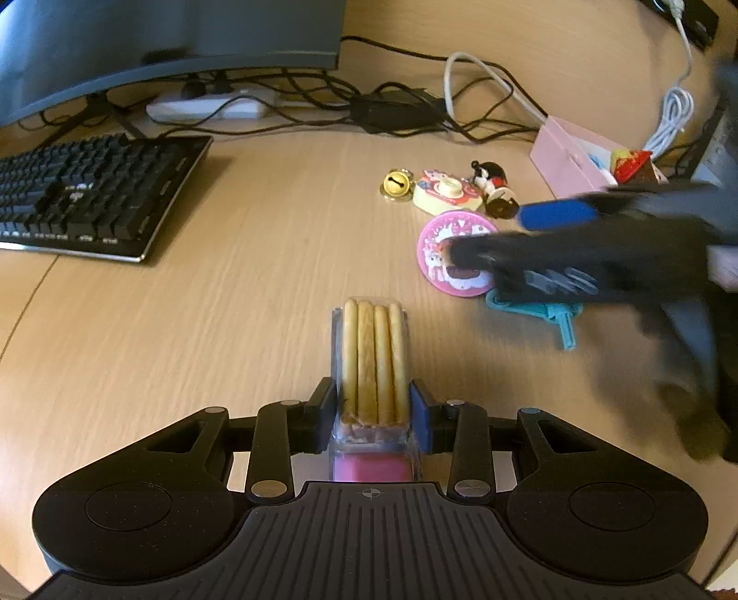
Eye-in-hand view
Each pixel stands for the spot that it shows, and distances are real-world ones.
range point (460, 458) to point (151, 263) - 22.8 centimetres.
point (448, 117) to point (252, 119) straight line - 22.7 centimetres.
d(point (438, 434), point (483, 134)) - 42.2 centimetres.
measured depth of point (261, 325) - 18.8 centimetres.
distance from camera to point (252, 119) - 34.8 centimetres.
point (448, 117)/point (460, 458) farther from lens - Point (448, 117).
depth order point (438, 434) vs point (151, 263) - farther - Point (151, 263).
point (483, 134) z distance from camera - 40.1 centimetres.
